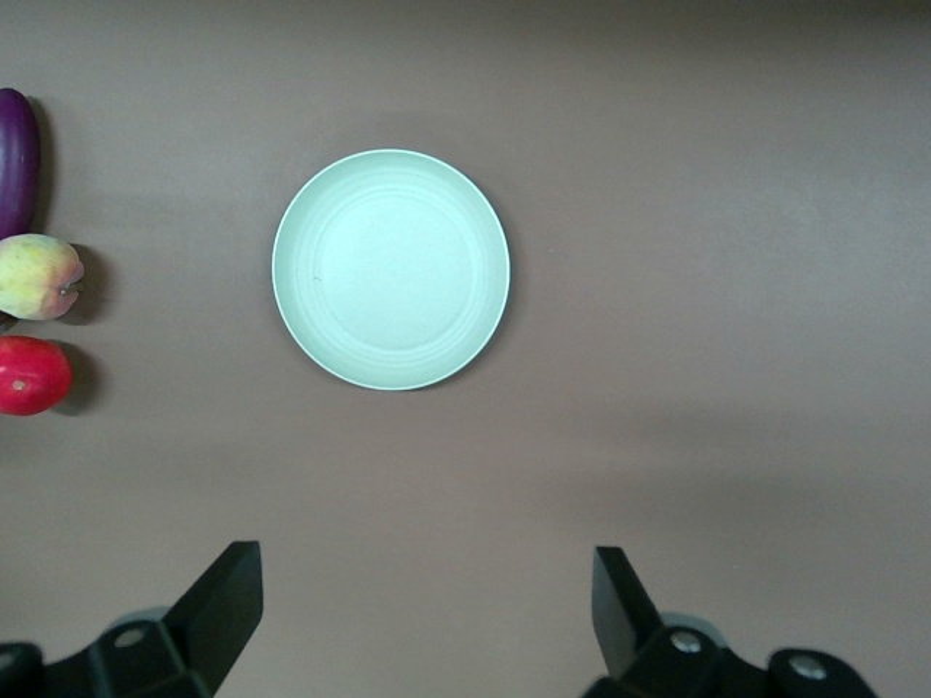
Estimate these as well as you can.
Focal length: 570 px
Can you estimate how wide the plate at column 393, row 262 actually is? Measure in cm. 22.5 centimeters
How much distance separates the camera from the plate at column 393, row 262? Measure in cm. 54.7 centimeters
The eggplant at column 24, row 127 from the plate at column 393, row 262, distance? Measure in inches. 14.4 inches
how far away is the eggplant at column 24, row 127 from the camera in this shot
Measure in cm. 52.2 centimeters
